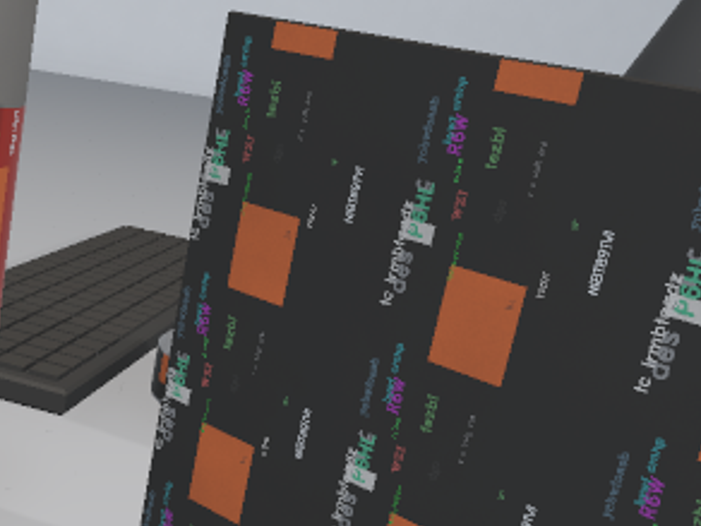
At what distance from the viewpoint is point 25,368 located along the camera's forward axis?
54.7 cm

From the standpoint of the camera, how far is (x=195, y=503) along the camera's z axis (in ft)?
1.11

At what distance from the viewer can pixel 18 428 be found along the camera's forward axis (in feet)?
1.67

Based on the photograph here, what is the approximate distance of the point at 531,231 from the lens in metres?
0.28

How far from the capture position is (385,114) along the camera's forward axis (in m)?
0.30

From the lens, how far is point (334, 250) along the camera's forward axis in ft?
1.01
